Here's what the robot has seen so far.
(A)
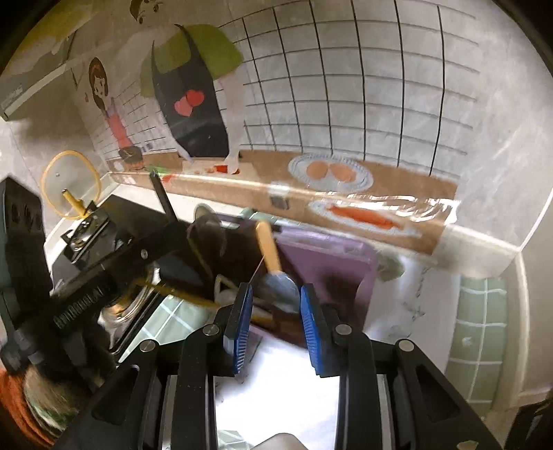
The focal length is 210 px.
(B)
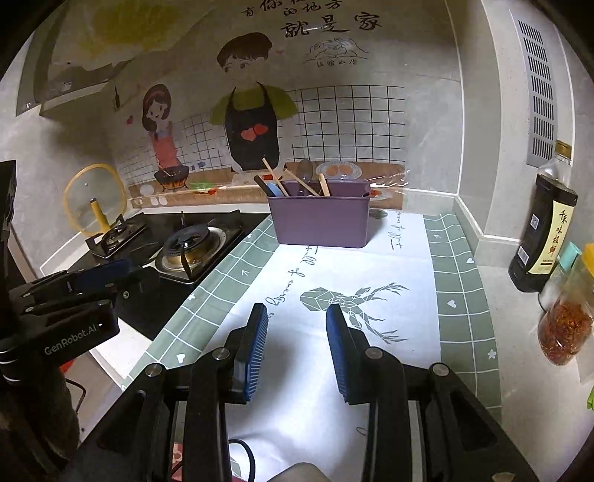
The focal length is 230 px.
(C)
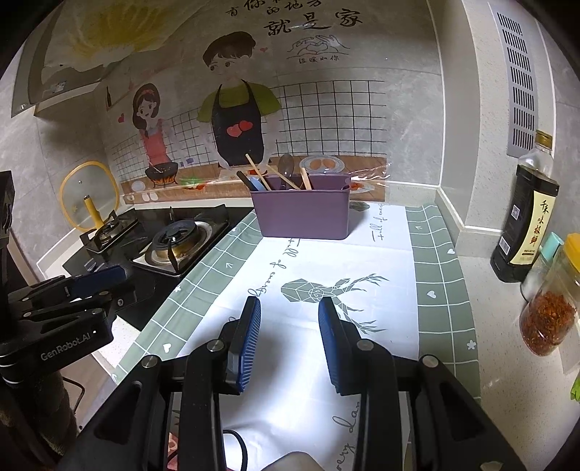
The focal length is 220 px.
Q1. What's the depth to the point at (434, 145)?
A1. As far as I can tell, the point at (434, 145) is 41 cm from the camera.

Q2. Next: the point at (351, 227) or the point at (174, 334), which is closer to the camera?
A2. Of the two, the point at (351, 227) and the point at (174, 334), the one nearest the camera is the point at (174, 334).

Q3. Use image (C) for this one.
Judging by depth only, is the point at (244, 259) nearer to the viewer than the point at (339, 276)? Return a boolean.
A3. false

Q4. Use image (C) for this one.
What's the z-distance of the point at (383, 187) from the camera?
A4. The distance between the lens and the point at (383, 187) is 51 cm.

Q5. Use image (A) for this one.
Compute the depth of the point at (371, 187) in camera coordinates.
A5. The point at (371, 187) has a depth from the camera of 24 cm.

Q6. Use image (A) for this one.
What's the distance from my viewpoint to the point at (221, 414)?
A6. The z-distance from the camera to the point at (221, 414) is 17 cm.

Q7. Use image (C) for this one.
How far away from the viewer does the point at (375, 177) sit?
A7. Along the camera's viewing axis, the point at (375, 177) is 50 cm out.

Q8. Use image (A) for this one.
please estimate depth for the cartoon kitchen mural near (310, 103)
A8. Along the camera's viewing axis, the cartoon kitchen mural near (310, 103) is 20 cm out.

